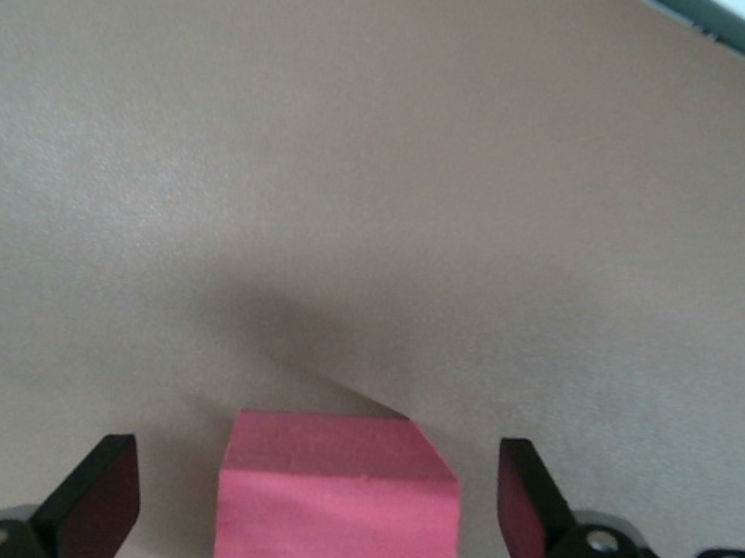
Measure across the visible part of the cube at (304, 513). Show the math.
Actual size ≈ 5.9 cm
Opposite edges: (217, 511), (459, 519)
Apparent size = √((459 − 217)² + (519 − 511)²) = 242 px
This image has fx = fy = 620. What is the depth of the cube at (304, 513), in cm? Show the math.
Depth = focal length × actual size ÷ apparent size = 620 × 5.9 ÷ 242 = 15.1 cm
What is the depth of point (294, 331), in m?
0.207
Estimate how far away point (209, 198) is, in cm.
20.6
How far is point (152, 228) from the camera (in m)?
0.204
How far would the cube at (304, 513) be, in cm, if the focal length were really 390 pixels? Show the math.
Depth = focal length × actual size ÷ apparent size = 390 × 5.9 ÷ 242 = 9.5 cm
